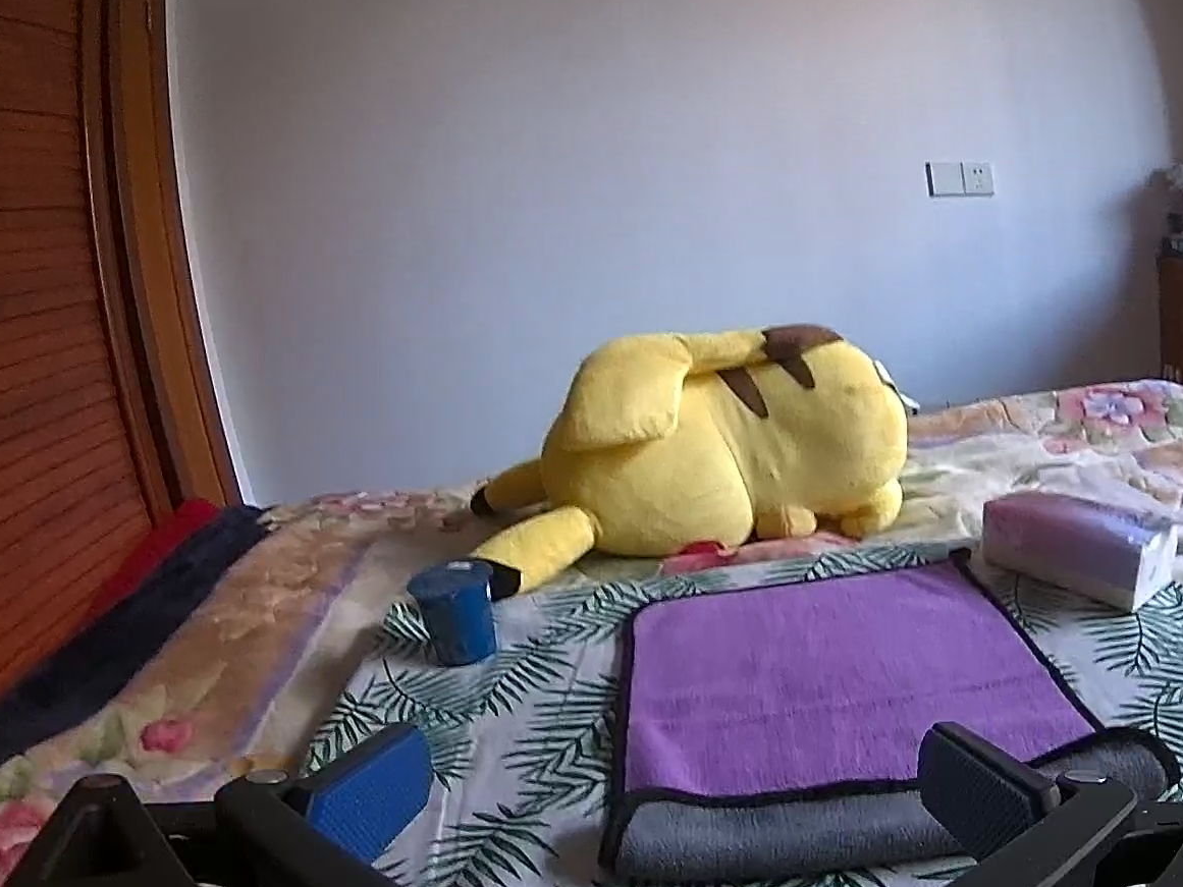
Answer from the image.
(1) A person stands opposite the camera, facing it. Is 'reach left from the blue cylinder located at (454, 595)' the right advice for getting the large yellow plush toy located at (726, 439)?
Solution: yes
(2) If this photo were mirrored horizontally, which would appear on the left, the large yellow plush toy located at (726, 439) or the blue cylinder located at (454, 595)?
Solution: the large yellow plush toy
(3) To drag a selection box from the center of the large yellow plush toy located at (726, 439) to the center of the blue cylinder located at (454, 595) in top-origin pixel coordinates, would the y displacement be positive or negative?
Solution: positive
